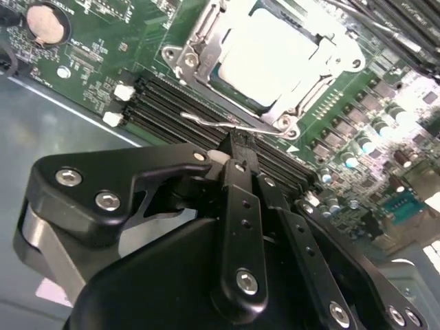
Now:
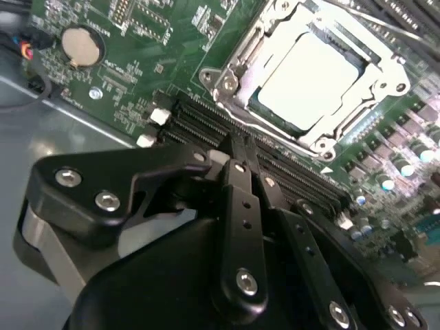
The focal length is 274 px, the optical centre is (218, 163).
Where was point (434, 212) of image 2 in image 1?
[398, 190]
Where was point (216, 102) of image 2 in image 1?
[180, 80]
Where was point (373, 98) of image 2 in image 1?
[331, 74]
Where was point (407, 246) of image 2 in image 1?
[375, 225]
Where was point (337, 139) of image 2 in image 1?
[299, 116]
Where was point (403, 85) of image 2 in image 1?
[358, 61]
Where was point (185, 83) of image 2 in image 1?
[149, 61]
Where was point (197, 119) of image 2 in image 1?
[163, 98]
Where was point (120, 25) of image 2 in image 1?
[83, 3]
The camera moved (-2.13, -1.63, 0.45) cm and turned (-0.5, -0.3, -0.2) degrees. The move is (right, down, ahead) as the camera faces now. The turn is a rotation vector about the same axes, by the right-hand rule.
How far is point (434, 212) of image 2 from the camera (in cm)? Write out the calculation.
In image 1: (398, 190)
Lens distortion: small
With the camera's turn undone = (398, 190) rotated by (0.5, 0.3, 0.2) degrees = (400, 188)
Parallax in x = 400 - 434 = -34 px
Pixels from centre = 400 - 218 = 182 px
Depth = (focal length * move right - pixels from centre * move ahead) / parallax = (274 * (-2.13) - 182 * 0.45) / (-34) = (-583.62 - 81.9) / (-34) = -665.52 / (-34) = 19.6 cm
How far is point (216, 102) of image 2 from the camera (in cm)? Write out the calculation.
In image 1: (180, 80)
Lens distortion: small
With the camera's turn undone = (180, 80) rotated by (0.5, 0.3, 0.2) degrees = (182, 77)
Parallax in x = 182 - 216 = -34 px
Pixels from centre = 182 - 218 = -36 px
Depth = (focal length * move right - pixels from centre * move ahead) / parallax = (274 * (-2.13) - (-36) * 0.45) / (-34) = (-583.62 - (-16.2)) / (-34) = -567.42 / (-34) = 16.7 cm
